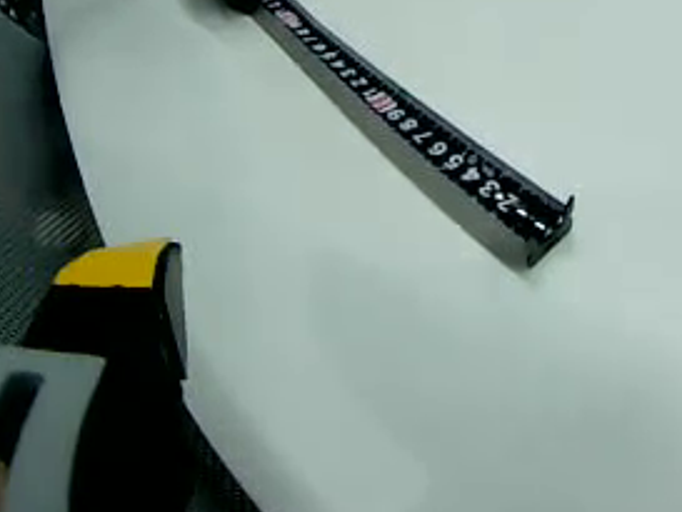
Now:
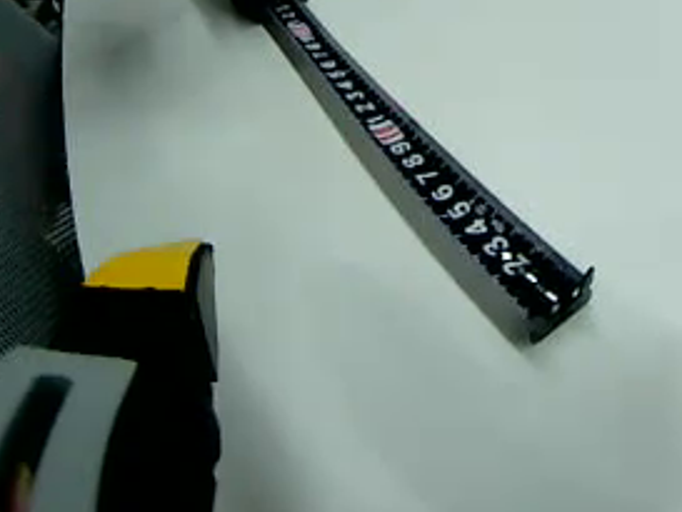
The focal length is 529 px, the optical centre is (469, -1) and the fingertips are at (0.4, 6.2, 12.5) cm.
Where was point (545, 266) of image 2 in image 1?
[533, 201]
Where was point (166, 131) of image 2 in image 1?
[166, 122]
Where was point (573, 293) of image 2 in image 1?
[558, 222]
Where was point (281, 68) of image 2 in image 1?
[272, 53]
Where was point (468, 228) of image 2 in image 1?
[464, 176]
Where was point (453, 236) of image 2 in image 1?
[452, 183]
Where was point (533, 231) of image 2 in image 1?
[519, 175]
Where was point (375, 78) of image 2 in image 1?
[364, 56]
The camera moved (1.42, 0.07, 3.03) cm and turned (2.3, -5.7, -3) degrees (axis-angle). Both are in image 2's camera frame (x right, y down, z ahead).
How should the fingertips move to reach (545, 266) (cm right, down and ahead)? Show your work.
Match in image 1: (533, 201)
Lens distortion: too large to triangulate
Depth ~ 14.9 cm
Right of the camera ~ 2.4 cm
Down from the camera ~ 8.3 cm
From the fingertips = (right, down, depth) - fingertips = (2.4, 8.3, 14.9) - (0.4, 6.2, 12.5) = (2.0, 2.1, 2.4) cm
Between the fingers? no
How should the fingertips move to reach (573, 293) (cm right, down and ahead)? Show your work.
Match in image 1: (558, 222)
Lens distortion: too large to triangulate
Depth ~ 14.0 cm
Right of the camera ~ 3.1 cm
Down from the camera ~ 8.9 cm
From the fingertips = (right, down, depth) - fingertips = (3.1, 8.9, 14.0) - (0.4, 6.2, 12.5) = (2.7, 2.7, 1.5) cm
Between the fingers? no
